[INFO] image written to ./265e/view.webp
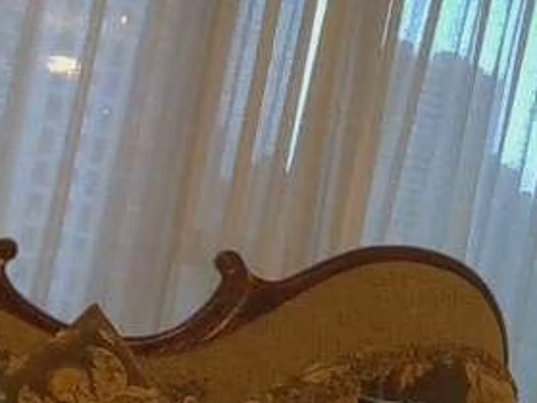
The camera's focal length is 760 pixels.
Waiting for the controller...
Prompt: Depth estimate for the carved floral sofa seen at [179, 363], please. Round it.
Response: About 1.8 metres

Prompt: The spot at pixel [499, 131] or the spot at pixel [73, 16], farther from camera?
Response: The spot at pixel [499, 131]

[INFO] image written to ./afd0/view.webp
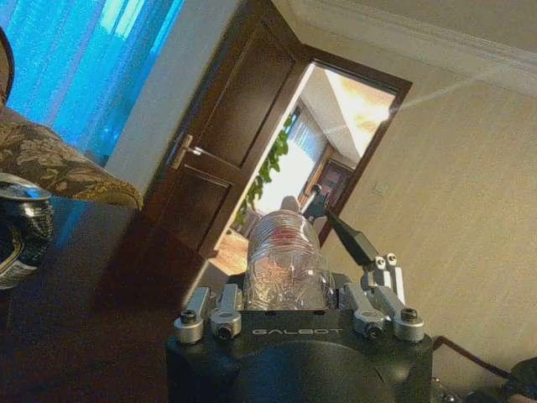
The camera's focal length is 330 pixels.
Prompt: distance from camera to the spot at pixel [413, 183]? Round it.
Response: About 2.3 metres

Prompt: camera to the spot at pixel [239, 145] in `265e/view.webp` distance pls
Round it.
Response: About 2.6 metres

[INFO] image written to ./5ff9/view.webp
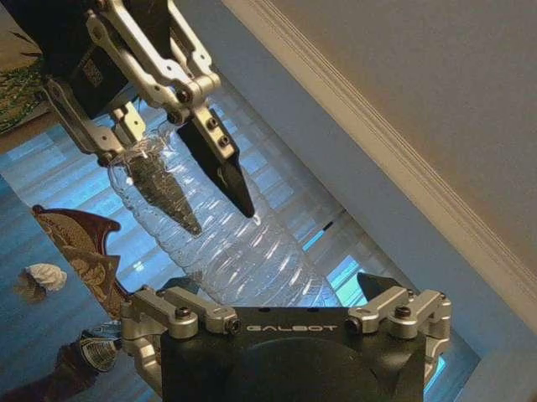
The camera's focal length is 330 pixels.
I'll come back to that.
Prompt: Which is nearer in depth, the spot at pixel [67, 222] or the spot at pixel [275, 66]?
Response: The spot at pixel [67, 222]

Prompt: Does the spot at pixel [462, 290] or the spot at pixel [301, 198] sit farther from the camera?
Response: The spot at pixel [301, 198]

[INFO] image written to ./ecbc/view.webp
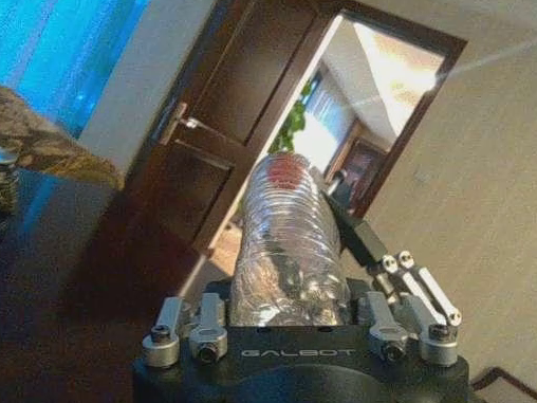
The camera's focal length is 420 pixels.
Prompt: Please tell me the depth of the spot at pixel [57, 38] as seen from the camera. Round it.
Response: About 2.5 metres

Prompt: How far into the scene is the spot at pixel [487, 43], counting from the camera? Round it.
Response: About 2.3 metres

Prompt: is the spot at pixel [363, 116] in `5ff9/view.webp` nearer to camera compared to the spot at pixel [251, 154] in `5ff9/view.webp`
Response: Yep

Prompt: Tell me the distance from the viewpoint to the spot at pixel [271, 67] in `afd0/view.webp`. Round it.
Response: About 2.4 metres

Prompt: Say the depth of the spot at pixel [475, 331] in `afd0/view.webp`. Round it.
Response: About 2.1 metres

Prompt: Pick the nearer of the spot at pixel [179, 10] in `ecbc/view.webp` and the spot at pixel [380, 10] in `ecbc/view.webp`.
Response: The spot at pixel [179, 10] in `ecbc/view.webp`

